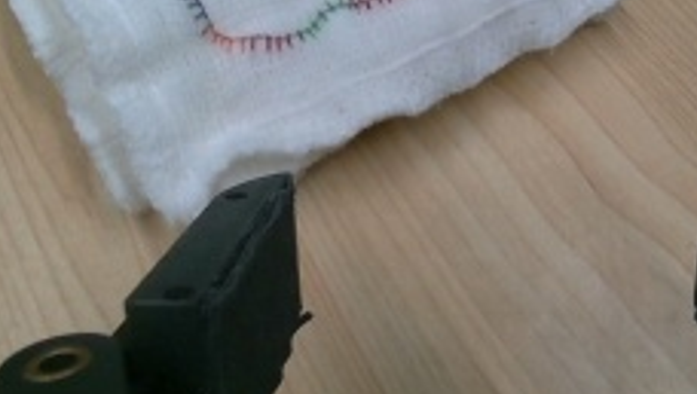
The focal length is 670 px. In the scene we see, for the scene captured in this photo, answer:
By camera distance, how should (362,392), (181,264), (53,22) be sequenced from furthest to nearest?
1. (53,22)
2. (362,392)
3. (181,264)

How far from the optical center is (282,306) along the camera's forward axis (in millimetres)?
92

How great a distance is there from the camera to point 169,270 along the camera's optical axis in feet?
0.248

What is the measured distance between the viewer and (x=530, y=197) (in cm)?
16.0

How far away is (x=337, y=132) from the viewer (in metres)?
0.151

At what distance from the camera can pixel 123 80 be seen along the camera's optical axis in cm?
14.9

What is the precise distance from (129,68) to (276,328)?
0.084 m

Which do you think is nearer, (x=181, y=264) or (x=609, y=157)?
(x=181, y=264)

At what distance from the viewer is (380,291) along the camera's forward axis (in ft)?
0.495

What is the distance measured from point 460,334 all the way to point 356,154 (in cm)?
5.1

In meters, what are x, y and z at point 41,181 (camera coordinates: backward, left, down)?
(-0.163, 0.069, -0.004)

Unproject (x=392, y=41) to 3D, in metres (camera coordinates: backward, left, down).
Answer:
(-0.155, -0.011, -0.037)

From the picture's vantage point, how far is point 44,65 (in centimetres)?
16.3

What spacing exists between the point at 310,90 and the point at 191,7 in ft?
0.106

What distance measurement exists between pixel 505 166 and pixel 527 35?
0.034m

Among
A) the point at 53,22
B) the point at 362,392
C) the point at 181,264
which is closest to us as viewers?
the point at 181,264

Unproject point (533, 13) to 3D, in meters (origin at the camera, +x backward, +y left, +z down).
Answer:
(-0.162, -0.047, -0.046)

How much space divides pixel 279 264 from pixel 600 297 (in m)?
0.090

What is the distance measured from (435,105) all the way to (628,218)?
5.7cm

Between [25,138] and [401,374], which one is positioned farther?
[25,138]

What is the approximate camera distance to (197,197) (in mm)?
150

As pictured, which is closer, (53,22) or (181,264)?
(181,264)

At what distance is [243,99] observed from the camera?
0.152 metres
